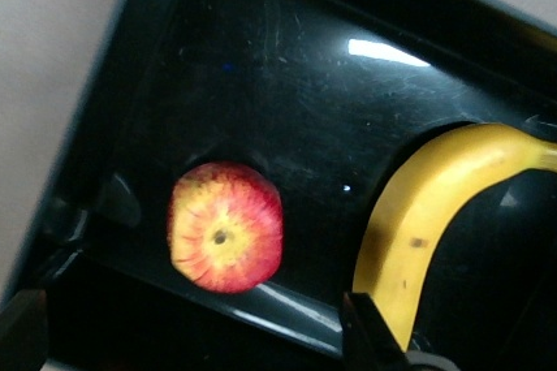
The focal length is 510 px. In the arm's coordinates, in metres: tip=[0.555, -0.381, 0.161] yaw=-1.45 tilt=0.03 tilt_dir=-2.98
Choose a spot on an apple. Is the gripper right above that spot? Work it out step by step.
Apple: at (224, 214)
Spot straight below the gripper: (207, 223)
Offset right in the picture ≈ 0.009 m
Offset up in the picture ≈ 0.005 m
Picture right, in the arm's axes = (cos(yaw), sin(yaw)) = (cos(-1.45), sin(-1.45)) = (0.121, -0.993)
Picture up, in the arm's axes = (-sin(yaw), cos(yaw)) = (0.993, 0.121)
Move = offset right × picture right + offset up × picture up = 0.009 × (0.121, -0.993) + 0.005 × (0.993, 0.121) = (0.006, -0.008) m
New position = tip + move = (0.555, -0.381) + (0.006, -0.008) = (0.561, -0.389) m
Length of the move = √(0.006² + (-0.008)²) = 0.010 m
Lined up (within 0.02 m)? 0.010 < 0.02, so yes
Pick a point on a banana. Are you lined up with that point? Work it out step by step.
Banana: at (473, 156)
Spot straight below the gripper: (207, 223)
Offset right in the picture ≈ 0.155 m
Offset up in the picture ≈ 0.027 m
Picture right, in the arm's axes = (cos(yaw), sin(yaw)) = (cos(-1.45), sin(-1.45)) = (0.121, -0.993)
Picture up, in the arm's axes = (-sin(yaw), cos(yaw)) = (0.993, 0.121)
Move = offset right × picture right + offset up × picture up = 0.155 × (0.121, -0.993) + 0.027 × (0.993, 0.121) = (0.046, -0.151) m
New position = tip + move = (0.555, -0.381) + (0.046, -0.151) = (0.601, -0.532) m
Length of the move = √(0.046² + (-0.151)²) = 0.158 m
Lined up (within 0.02 m)? 0.158 ≥ 0.02, so no
